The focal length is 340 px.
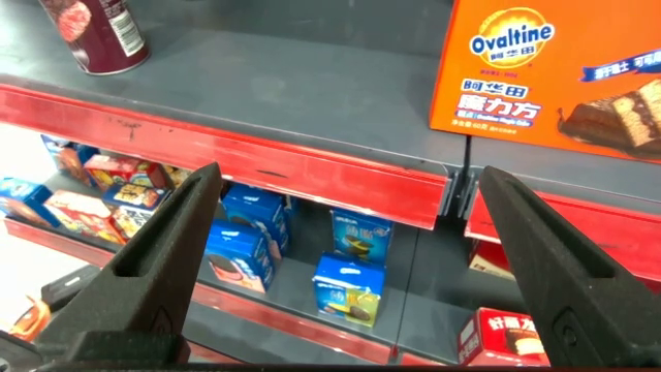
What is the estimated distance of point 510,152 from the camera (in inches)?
8.89

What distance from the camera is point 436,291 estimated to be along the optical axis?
1.872ft

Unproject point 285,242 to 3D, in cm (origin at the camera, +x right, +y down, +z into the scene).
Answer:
(-7.7, 10.2, 61.1)

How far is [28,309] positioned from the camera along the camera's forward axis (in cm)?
100.8

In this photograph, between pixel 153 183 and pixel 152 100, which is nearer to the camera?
pixel 152 100

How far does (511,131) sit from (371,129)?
0.310 feet

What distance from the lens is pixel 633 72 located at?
0.180 m

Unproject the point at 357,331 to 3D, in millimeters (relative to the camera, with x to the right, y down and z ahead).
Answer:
(47, 230, 537)

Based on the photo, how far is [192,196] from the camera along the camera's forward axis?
0.330 ft

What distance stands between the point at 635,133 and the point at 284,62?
272 millimetres

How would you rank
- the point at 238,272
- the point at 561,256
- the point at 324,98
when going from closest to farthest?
the point at 561,256 < the point at 324,98 < the point at 238,272

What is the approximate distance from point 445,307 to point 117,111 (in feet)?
1.728

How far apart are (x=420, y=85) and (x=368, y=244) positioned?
0.324 meters

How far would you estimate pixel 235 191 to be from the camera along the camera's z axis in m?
0.544

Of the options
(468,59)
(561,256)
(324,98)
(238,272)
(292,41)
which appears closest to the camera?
(561,256)

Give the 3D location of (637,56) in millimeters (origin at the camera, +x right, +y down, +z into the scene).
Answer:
(159, -66, 174)

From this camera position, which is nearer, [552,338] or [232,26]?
[552,338]

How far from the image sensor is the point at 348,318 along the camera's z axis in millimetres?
544

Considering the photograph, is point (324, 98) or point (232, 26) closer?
point (324, 98)

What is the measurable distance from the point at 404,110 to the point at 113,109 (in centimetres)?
25.0

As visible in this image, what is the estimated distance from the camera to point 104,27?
302mm

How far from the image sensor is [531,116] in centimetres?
21.4

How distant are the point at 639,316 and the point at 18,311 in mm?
1392
